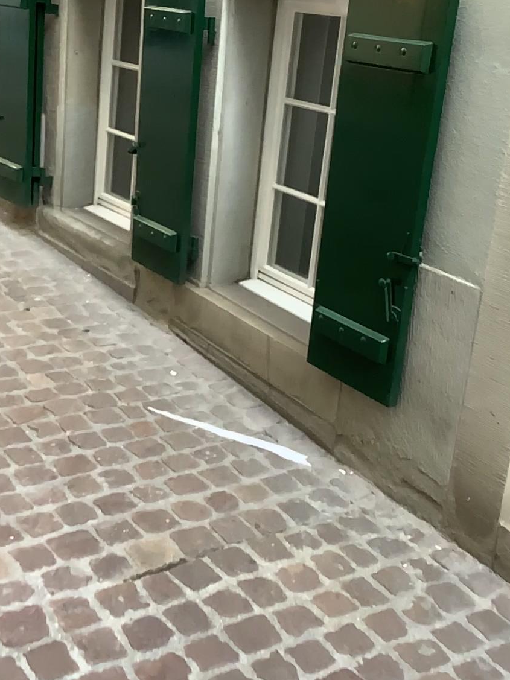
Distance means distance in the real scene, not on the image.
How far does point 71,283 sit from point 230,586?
198 cm

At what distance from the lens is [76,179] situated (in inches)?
167

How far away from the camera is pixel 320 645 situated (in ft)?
6.55

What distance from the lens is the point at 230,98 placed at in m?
3.19

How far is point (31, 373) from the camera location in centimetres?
302

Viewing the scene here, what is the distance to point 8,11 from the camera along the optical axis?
4.24 meters

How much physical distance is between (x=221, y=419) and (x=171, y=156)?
1028 millimetres

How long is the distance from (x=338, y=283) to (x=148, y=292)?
122 centimetres

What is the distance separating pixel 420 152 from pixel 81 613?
4.23 feet

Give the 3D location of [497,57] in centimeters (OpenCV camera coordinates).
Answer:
(54, -63, 213)

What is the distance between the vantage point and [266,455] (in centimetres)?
272

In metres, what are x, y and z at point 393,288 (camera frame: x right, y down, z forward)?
(0.35, -0.13, 2.43)

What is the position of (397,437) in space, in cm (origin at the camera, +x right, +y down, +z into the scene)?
(37, 25, 254)

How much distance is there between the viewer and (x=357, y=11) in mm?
2354

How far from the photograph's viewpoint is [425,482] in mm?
2500

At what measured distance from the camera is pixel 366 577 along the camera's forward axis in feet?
7.34
